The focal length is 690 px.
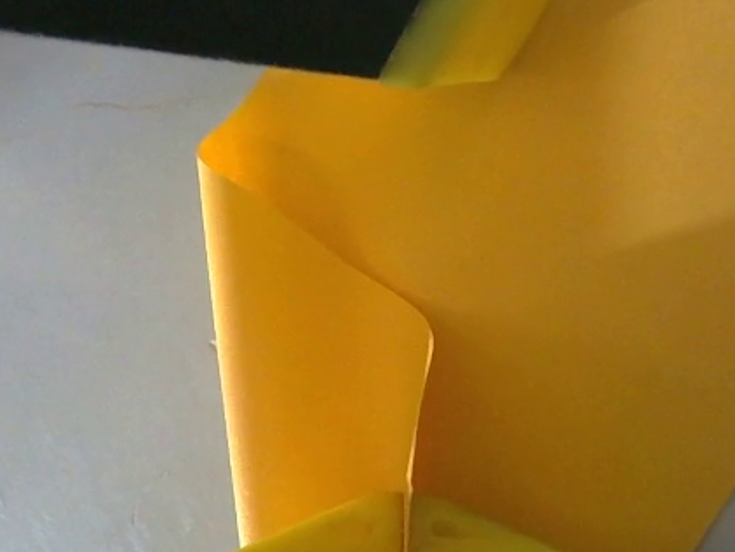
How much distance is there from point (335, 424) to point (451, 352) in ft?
0.072

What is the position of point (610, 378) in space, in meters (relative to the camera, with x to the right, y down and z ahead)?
(0.031, 0.013, 0.085)

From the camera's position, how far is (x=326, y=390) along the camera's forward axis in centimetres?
10.6

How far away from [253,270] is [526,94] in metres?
0.053

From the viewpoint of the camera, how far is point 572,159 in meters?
0.092

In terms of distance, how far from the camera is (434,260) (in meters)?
0.101

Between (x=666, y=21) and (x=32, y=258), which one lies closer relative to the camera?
(x=666, y=21)

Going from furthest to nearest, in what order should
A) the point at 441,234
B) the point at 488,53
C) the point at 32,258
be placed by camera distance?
the point at 32,258 > the point at 441,234 > the point at 488,53

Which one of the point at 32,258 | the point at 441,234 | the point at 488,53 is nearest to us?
the point at 488,53

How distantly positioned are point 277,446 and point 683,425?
6.0 centimetres

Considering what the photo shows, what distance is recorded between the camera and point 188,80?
138 millimetres

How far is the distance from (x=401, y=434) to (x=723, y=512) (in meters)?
0.043

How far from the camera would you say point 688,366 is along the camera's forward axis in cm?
8.0

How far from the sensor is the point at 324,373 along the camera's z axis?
10.7cm

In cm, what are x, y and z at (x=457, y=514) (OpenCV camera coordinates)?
(1.1, 2.9, 8.3)

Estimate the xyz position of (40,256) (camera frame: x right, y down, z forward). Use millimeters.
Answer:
(-74, -4, 156)

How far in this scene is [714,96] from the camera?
84 millimetres

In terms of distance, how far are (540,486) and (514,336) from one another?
0.78 inches

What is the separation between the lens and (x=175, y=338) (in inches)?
5.08

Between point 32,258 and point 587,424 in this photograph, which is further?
point 32,258

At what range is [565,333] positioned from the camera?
0.089m

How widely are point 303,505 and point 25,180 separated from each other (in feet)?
0.360

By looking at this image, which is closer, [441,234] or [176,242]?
[441,234]
